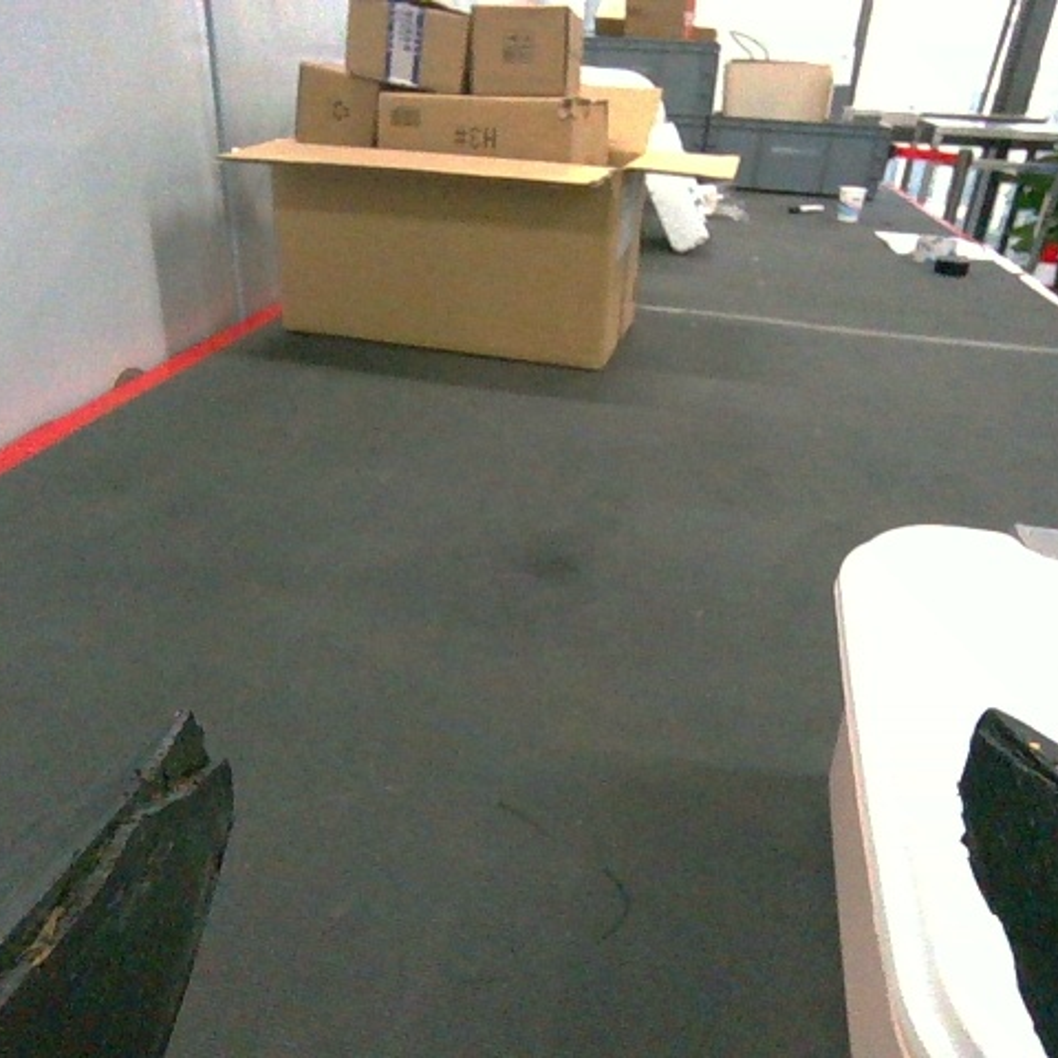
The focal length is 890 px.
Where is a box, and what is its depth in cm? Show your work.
Pixel: (408, 45)
Opposite edges: (347, 39), (466, 51)
Span in pixels = √((466 - 347)² + (51 - 39)²) = 120 px
Real span ≈ 14.7 cm
Depth = focal length · real span / span in pixels = 890 · 14.7 / 120 = 109.0 cm
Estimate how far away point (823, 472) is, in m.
0.92
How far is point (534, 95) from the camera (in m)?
1.10
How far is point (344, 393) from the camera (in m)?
1.06
